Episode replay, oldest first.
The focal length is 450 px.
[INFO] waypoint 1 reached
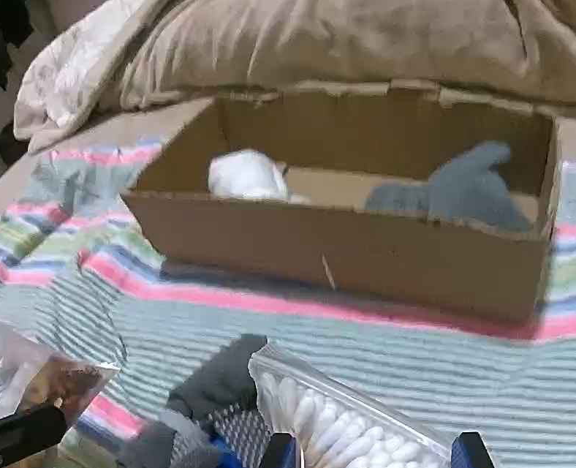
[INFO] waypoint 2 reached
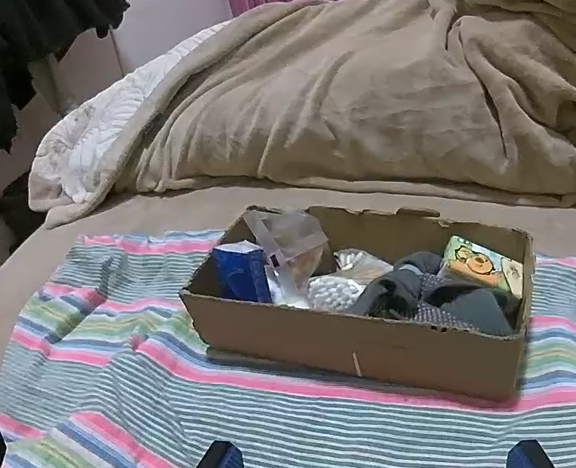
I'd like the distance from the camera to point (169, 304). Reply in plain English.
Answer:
The z-distance from the camera to point (169, 304) is 46.5 cm.
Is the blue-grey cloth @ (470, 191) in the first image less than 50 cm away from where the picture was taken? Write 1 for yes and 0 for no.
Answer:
1
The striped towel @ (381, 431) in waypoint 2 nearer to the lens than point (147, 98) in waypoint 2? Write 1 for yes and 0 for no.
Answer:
1
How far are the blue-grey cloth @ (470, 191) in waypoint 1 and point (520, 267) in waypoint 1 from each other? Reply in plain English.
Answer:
The distance of the blue-grey cloth @ (470, 191) in waypoint 1 from point (520, 267) in waypoint 1 is about 5.0 cm.
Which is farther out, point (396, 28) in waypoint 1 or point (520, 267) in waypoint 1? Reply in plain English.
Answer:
Measured from the camera, the farther of point (396, 28) in waypoint 1 and point (520, 267) in waypoint 1 is point (396, 28) in waypoint 1.
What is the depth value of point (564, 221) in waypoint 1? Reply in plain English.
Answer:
The estimated depth of point (564, 221) in waypoint 1 from the camera is 25.9 cm.
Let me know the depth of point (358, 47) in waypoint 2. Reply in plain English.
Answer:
Seen from the camera, point (358, 47) in waypoint 2 lies at a depth of 62.2 cm.
